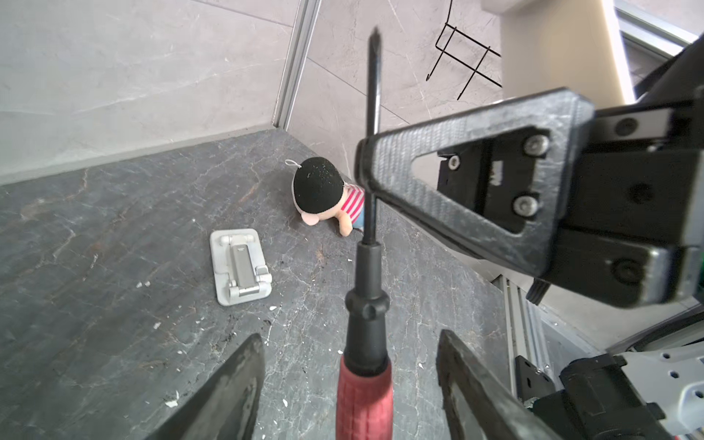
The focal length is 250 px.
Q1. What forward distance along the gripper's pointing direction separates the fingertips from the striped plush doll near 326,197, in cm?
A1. 34.4 centimetres

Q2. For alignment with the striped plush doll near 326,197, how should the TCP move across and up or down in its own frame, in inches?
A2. left by 1.6 inches, then down by 3.6 inches

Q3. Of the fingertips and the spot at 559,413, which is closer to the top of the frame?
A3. the fingertips

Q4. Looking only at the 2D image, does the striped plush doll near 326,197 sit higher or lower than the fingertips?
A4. higher

